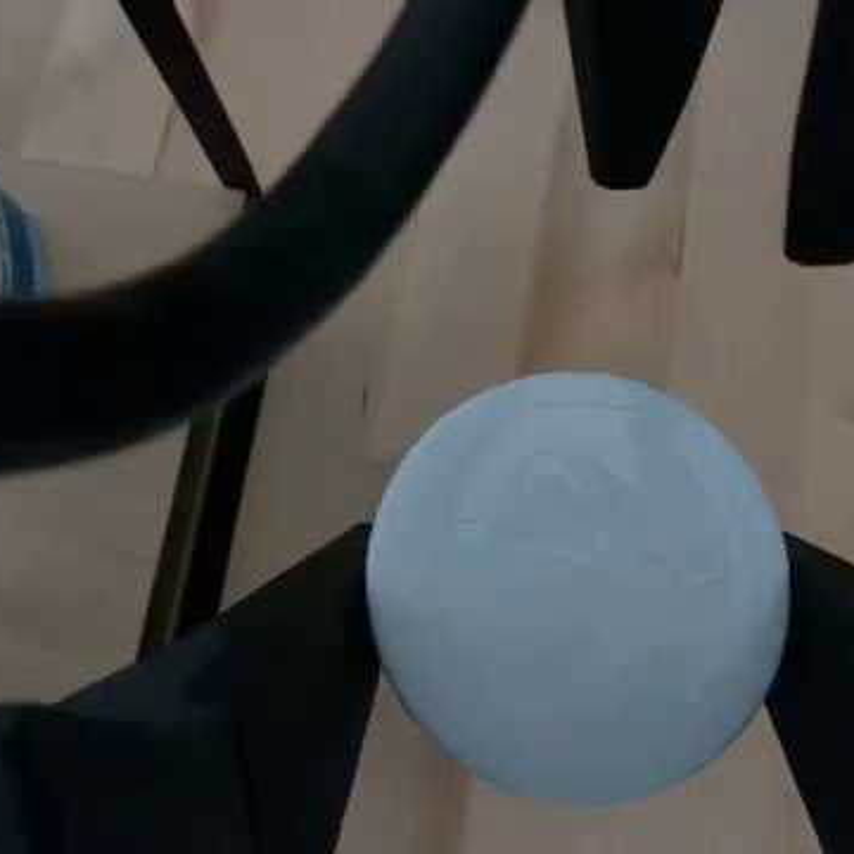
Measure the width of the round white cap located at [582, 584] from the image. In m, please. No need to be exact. 0.05 meters.
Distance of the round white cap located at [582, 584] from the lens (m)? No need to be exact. 0.09 meters.
